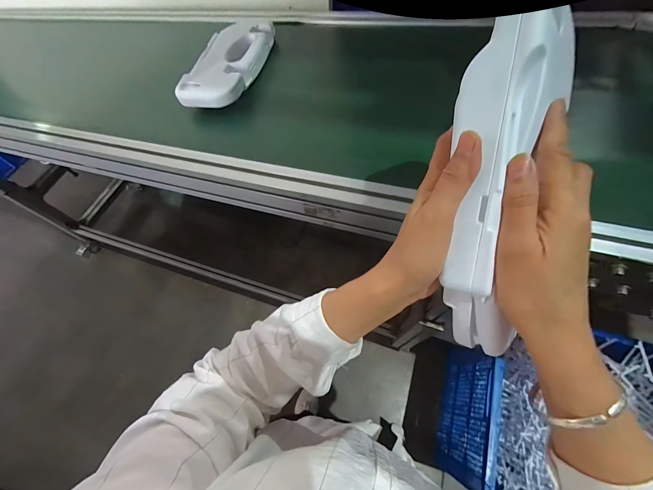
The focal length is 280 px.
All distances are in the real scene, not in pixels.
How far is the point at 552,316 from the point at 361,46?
2.187 feet

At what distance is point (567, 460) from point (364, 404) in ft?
3.896

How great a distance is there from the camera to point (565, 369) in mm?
172

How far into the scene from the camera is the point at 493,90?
0.177m

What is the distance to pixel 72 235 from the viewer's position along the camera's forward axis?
5.303ft

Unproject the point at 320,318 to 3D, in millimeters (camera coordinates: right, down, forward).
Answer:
(-5, 61, 239)

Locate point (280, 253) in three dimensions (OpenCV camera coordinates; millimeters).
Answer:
(-256, 45, 1570)

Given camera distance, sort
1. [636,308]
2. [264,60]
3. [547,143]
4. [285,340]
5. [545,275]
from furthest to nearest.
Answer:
[264,60], [636,308], [285,340], [547,143], [545,275]

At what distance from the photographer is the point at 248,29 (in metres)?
0.592

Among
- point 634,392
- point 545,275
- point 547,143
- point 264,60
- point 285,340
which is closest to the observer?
point 545,275

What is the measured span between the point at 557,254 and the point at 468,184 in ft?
0.208

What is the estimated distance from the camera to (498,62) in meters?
0.174

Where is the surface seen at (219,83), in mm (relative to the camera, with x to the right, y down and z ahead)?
(-189, -286, 504)

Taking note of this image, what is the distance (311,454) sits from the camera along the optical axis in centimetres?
23.9

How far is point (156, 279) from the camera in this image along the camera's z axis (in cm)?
168.1

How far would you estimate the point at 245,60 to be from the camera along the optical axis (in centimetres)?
53.4

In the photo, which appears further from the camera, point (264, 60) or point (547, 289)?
point (264, 60)

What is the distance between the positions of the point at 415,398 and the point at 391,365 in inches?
6.68

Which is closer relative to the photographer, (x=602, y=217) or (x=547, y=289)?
(x=547, y=289)

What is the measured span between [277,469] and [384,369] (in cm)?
121.3

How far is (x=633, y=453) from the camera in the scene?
0.180m

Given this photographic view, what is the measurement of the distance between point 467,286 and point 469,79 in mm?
135

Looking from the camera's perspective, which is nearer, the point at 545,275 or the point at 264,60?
the point at 545,275
